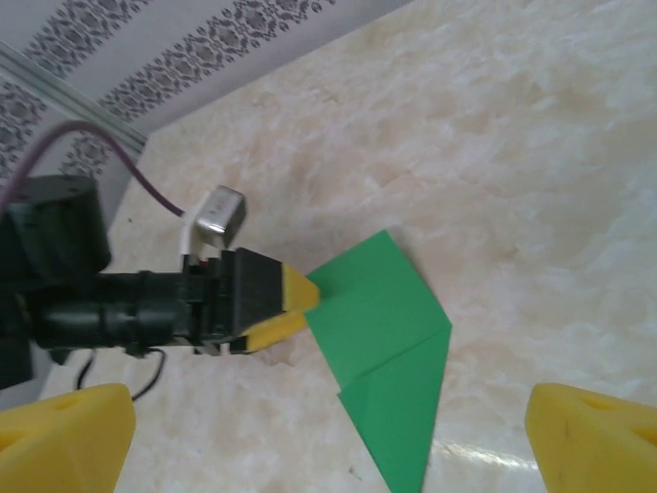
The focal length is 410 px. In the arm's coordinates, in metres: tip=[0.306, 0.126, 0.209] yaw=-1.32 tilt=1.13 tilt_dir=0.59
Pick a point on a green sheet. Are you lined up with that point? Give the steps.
Green sheet: at (380, 326)
Spot straight below the gripper: (525, 464)
Gap right in the picture ≈ -0.079 m
Gap up in the picture ≈ 0.099 m
Picture right, in the arm's axes = (cos(yaw), sin(yaw)) = (cos(-1.32), sin(-1.32)) = (0.248, -0.969)
Picture up, in the arm's axes = (-sin(yaw), cos(yaw)) = (0.969, 0.248)
Move = gap right × picture right + gap up × picture up = -0.079 × (0.248, -0.969) + 0.099 × (0.969, 0.248) = (0.076, 0.101) m
Target = tip + move = (0.306, 0.126) + (0.076, 0.101) = (0.382, 0.227) m
Length of the move = √(0.076² + 0.101²) = 0.126 m
Lined up (within 0.02 m)? 0.126 ≥ 0.02, so no
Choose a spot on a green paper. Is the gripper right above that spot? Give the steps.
Green paper: at (391, 403)
Spot straight below the gripper: (525, 464)
Gap right in the picture ≈ -0.077 m
Gap up in the picture ≈ 0.042 m
Picture right, in the arm's axes = (cos(yaw), sin(yaw)) = (cos(-1.32), sin(-1.32)) = (0.248, -0.969)
Picture up, in the arm's axes = (-sin(yaw), cos(yaw)) = (0.969, 0.248)
Move = gap right × picture right + gap up × picture up = -0.077 × (0.248, -0.969) + 0.042 × (0.969, 0.248) = (0.022, 0.085) m
Target = tip + move = (0.306, 0.126) + (0.022, 0.085) = (0.328, 0.211) m
Length of the move = √(0.022² + 0.085²) = 0.088 m
Lined up (within 0.02 m)? 0.088 ≥ 0.02, so no
